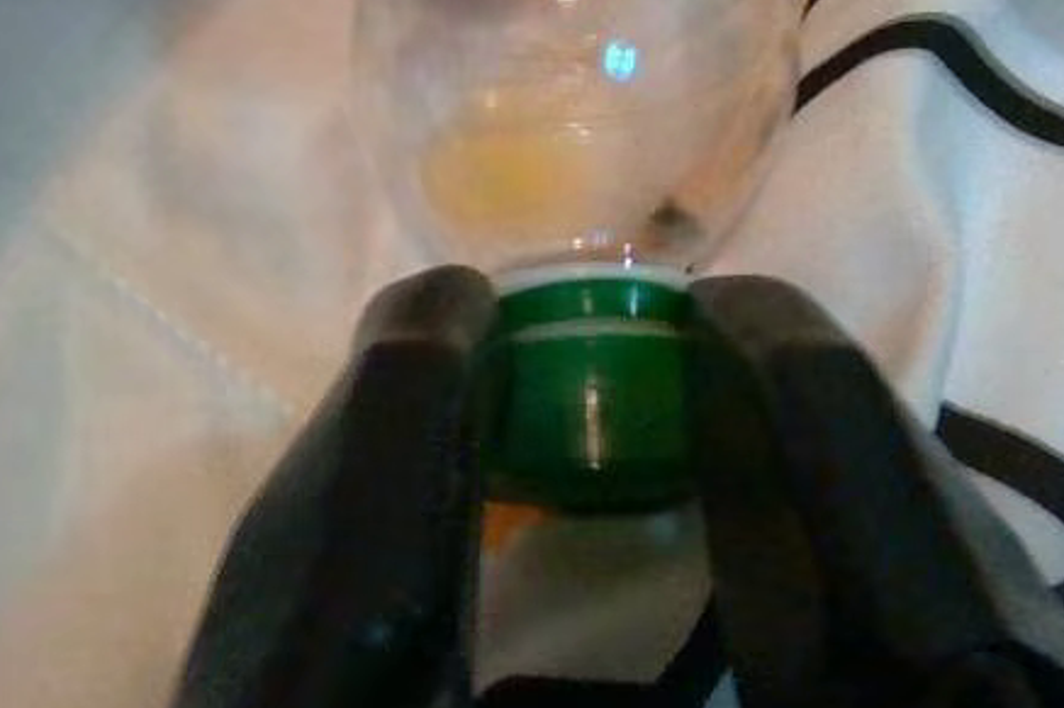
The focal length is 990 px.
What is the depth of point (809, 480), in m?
0.07
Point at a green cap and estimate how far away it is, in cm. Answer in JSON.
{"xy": [588, 436], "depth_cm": 9.6}
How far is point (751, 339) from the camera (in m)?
0.08
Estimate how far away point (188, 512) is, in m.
0.11
